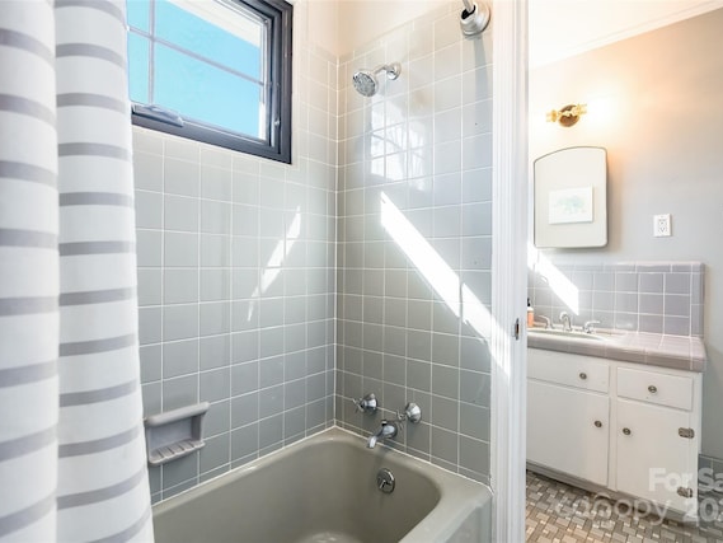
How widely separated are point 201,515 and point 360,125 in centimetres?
152

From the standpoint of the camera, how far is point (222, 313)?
1.28 meters

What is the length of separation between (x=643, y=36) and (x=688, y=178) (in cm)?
86

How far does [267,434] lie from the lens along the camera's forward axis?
142cm

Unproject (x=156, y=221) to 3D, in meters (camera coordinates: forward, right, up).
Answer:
(1.13, -0.60, 0.15)

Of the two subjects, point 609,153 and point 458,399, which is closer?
point 458,399

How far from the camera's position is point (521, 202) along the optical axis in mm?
1199

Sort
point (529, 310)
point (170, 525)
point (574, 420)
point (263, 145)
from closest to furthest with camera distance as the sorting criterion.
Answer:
point (170, 525)
point (263, 145)
point (574, 420)
point (529, 310)

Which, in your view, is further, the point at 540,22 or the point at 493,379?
the point at 540,22

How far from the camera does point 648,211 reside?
2089 millimetres

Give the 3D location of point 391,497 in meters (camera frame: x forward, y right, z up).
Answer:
(1.39, 0.11, -0.84)

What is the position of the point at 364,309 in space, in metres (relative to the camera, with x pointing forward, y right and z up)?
(1.57, 0.01, -0.16)

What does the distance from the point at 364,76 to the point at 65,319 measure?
4.40ft

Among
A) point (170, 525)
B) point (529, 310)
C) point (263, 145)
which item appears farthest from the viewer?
point (529, 310)

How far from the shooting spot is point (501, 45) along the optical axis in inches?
46.6

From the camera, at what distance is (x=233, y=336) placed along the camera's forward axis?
51.7 inches

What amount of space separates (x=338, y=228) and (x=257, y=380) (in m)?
0.71

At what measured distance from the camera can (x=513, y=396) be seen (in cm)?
120

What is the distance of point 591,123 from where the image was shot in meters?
2.28

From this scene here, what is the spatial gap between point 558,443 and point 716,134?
1820mm

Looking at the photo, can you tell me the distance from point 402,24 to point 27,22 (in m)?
1.44

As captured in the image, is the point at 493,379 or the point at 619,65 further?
the point at 619,65

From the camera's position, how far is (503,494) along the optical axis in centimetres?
121
